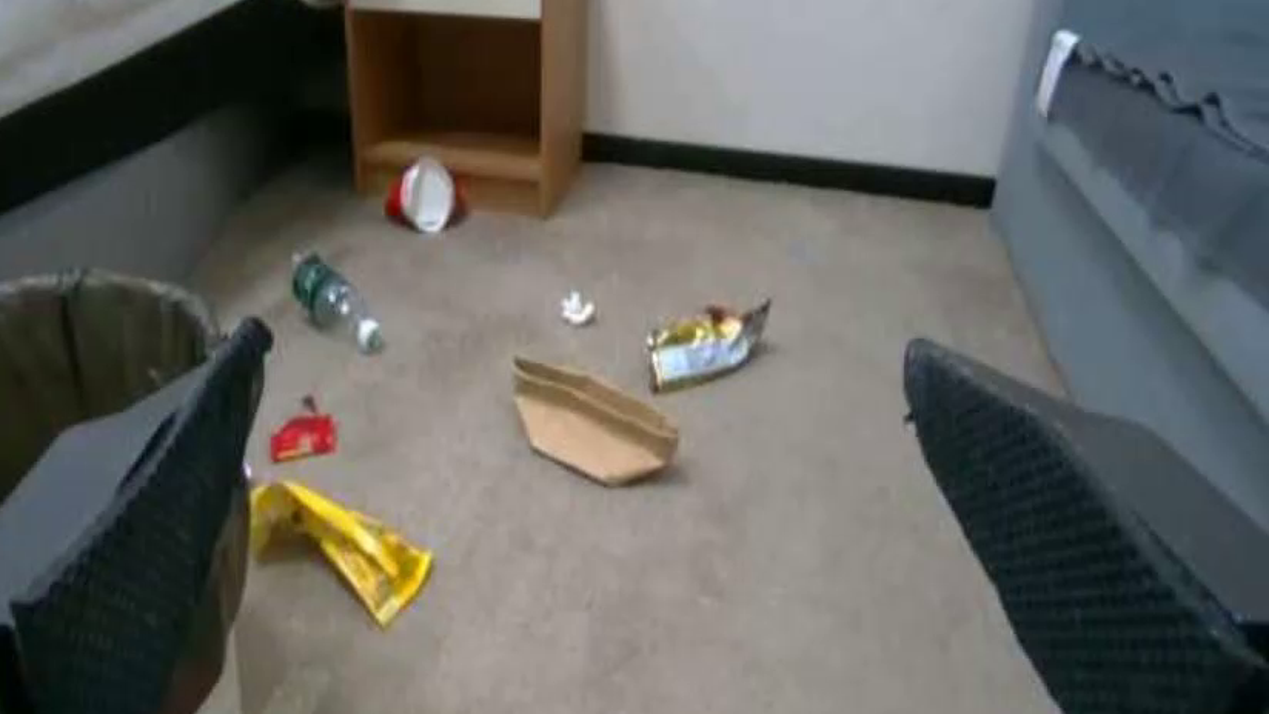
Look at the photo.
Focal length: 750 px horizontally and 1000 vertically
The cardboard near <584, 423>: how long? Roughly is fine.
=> 19cm.
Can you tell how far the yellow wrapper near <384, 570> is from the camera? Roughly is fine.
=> 68cm.
